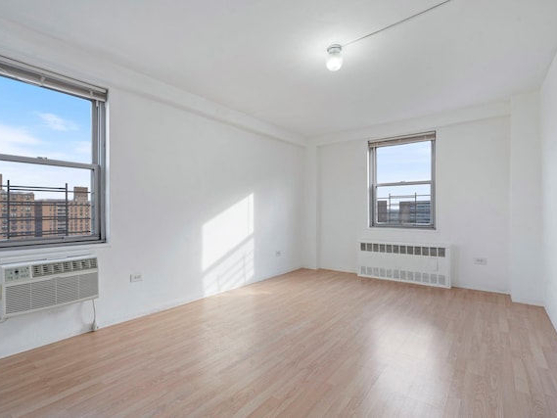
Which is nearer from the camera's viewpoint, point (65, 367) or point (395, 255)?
point (65, 367)

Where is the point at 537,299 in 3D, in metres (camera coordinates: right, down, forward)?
(3.43, 1.19, 3.97)

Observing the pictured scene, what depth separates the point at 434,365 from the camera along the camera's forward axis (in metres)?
2.43

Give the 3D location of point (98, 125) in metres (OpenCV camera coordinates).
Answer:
(-2.04, -0.94, 3.22)

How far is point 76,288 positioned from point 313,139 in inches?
197

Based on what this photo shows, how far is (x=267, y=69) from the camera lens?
3.27m

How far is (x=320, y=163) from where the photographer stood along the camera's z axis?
6378 millimetres

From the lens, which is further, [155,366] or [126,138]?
[126,138]

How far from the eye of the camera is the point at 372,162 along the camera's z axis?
5.82 m

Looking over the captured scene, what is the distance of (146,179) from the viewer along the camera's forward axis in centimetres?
351

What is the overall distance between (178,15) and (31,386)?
10.1ft

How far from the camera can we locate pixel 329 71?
3359 millimetres

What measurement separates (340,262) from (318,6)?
15.6 ft

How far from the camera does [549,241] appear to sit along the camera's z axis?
3.42 m

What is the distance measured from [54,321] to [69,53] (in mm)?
2624

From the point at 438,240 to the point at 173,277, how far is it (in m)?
4.30

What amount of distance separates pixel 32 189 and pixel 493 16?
437cm

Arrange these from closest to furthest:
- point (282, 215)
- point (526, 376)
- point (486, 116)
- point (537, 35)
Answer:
point (526, 376), point (537, 35), point (486, 116), point (282, 215)

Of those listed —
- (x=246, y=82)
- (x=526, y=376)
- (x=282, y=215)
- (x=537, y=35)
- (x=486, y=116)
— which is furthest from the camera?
(x=282, y=215)

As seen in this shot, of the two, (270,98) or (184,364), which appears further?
(270,98)

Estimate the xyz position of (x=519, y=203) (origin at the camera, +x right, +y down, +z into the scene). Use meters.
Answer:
(3.32, -0.08, 4.13)

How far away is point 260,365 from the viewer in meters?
2.40

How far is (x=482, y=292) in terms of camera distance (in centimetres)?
459
